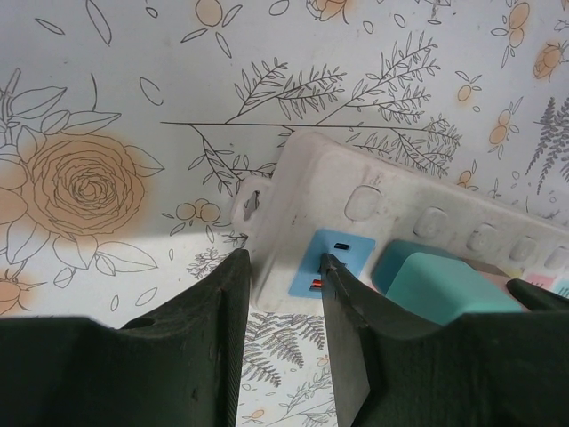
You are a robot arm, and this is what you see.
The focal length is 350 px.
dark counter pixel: dark counter not found
